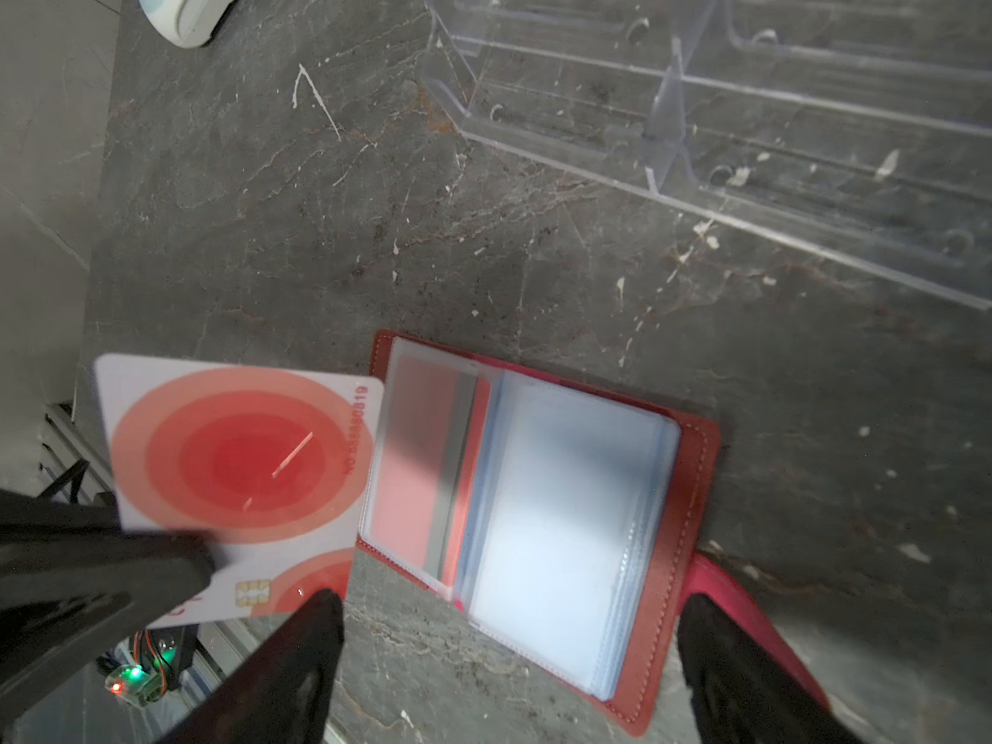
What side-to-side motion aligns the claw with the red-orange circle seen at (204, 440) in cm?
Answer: 6.8 to the left
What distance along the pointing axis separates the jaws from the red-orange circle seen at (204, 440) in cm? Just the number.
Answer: 1.6
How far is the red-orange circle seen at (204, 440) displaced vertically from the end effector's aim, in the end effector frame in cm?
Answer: 3.2 up
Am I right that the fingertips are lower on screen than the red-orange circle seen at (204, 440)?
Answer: yes
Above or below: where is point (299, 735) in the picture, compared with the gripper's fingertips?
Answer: below
